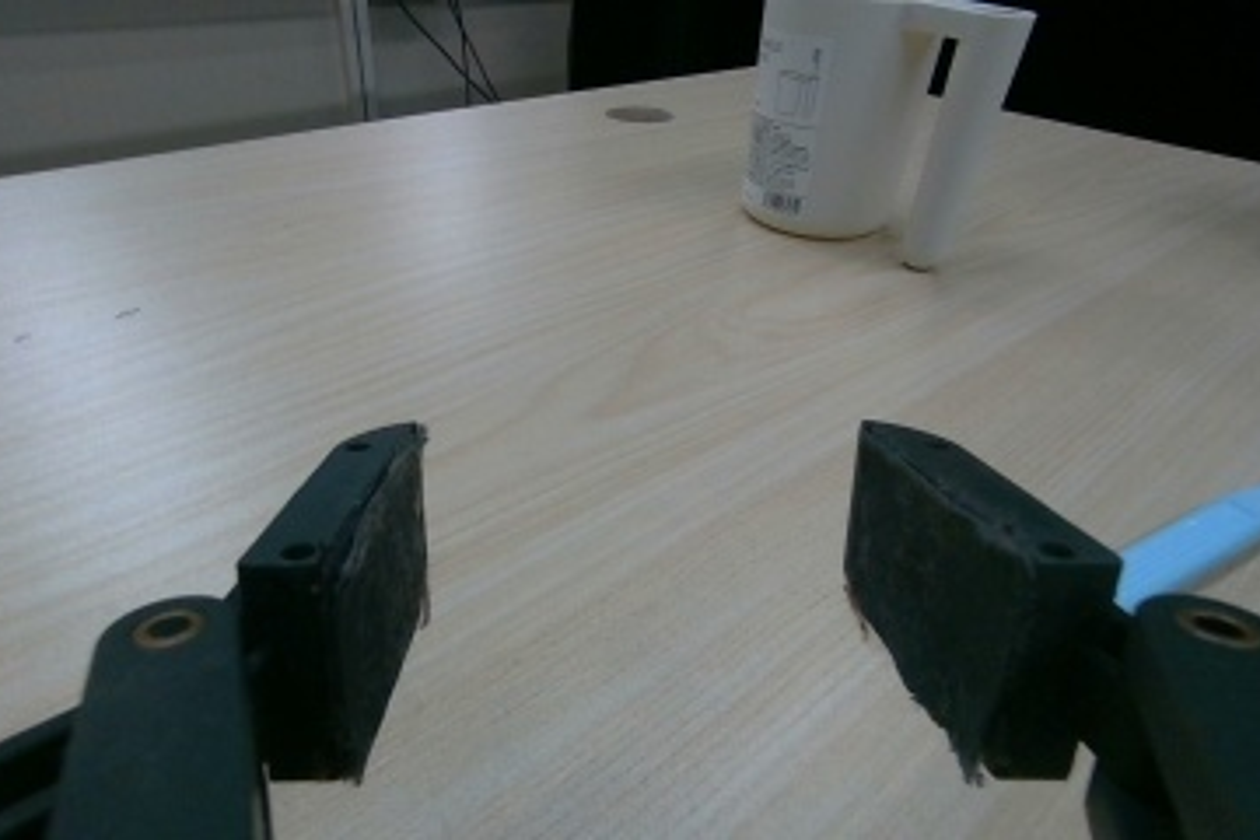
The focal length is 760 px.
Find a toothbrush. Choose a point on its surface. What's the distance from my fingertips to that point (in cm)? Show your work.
Where the fingertips would meet: pixel (642, 470), depth ≈ 11.4 cm
Toothbrush: pixel (1223, 533), depth ≈ 17.8 cm
Ahead = object depth - fingertip depth = 17.8 - 11.4 = 6.4 cm
Right of the fingertips ≈ 14.3 cm
Down from the fingertips ≈ 1.9 cm
Straight-line distance = sqrt(ahead^2 + right^2 + down^2) = sqrt(6.4^2 + 14.3^2 + 1.9^2) = 15.8 cm
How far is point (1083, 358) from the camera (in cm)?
26.2
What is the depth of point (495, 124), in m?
0.495
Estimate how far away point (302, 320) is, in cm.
26.2
